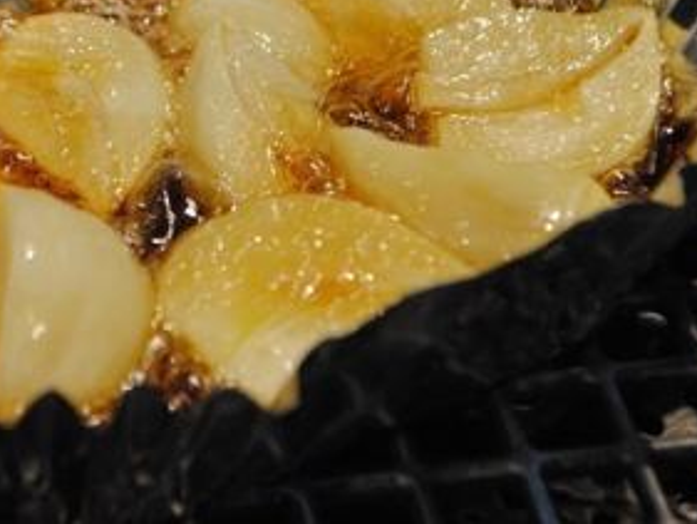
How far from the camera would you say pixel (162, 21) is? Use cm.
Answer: I'd say 26.9 cm.
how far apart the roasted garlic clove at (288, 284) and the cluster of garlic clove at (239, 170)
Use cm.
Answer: approx 1.9 cm
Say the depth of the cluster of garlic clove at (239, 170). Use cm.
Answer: Its depth is about 24.8 cm.
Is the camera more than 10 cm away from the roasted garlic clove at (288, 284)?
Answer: yes
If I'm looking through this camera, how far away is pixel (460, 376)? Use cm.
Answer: That's 23.1 cm.
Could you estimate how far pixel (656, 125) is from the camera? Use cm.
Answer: The depth is 25.7 cm.
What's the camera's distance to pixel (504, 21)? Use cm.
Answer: About 26.4 cm.
